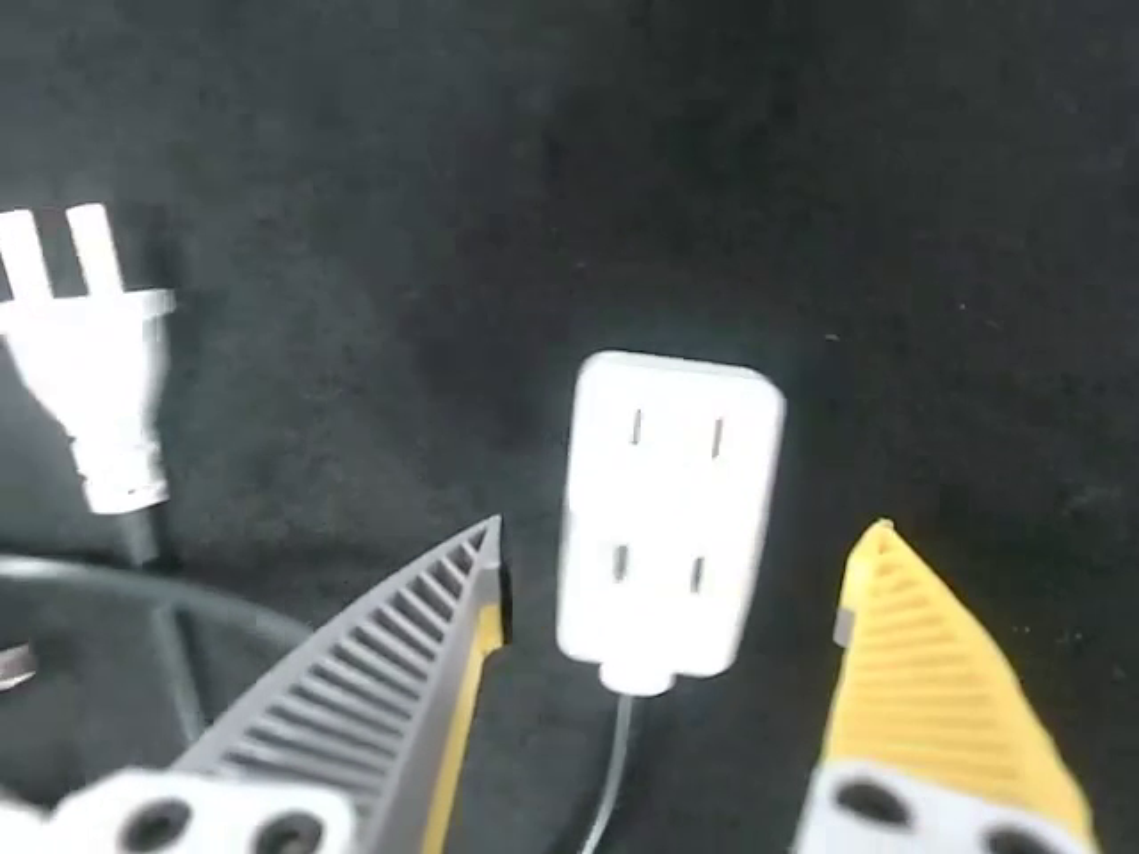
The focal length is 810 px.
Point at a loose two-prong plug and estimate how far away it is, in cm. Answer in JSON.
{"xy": [88, 383], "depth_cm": 13.9}
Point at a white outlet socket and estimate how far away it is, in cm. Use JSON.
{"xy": [671, 516], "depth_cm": 13.4}
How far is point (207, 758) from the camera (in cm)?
7.9
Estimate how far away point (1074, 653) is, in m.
0.14
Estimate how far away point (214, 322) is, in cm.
14.6
